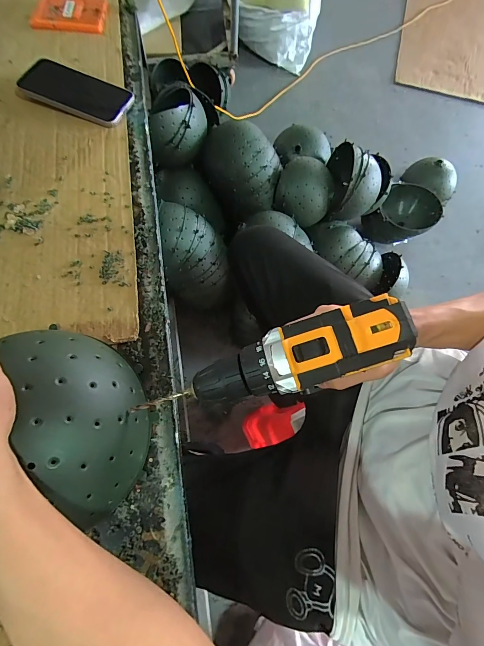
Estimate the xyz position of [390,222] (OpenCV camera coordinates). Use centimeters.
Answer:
(54.1, -36.6, 119.6)

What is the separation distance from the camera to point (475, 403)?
12.04 inches

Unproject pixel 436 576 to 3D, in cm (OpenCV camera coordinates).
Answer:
(19.1, 24.8, 32.1)

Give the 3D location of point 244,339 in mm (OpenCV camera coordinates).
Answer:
(8, 55, 1109)

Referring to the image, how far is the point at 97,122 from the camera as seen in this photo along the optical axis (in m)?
0.52

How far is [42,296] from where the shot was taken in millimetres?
399

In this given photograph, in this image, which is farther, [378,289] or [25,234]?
[378,289]

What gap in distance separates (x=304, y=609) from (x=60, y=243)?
52.6 cm

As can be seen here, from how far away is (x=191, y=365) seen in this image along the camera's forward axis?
111.7 cm

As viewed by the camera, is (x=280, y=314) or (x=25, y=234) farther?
(x=280, y=314)

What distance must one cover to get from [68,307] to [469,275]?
4.745 ft

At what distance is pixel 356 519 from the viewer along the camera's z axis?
1.266ft

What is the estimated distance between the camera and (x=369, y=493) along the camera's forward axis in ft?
1.25

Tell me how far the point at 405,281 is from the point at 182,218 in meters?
0.74

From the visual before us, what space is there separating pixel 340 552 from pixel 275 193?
918 millimetres

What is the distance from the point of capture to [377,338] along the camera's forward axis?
0.816 ft

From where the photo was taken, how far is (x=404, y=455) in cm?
36.4

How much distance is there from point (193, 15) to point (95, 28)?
6.288 feet

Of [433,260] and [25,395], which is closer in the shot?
[25,395]

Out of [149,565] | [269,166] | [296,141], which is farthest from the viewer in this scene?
[296,141]

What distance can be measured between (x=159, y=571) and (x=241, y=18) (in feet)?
8.24

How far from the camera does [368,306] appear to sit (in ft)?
0.84

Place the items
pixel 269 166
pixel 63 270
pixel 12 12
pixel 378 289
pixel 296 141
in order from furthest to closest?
pixel 378 289, pixel 296 141, pixel 269 166, pixel 12 12, pixel 63 270
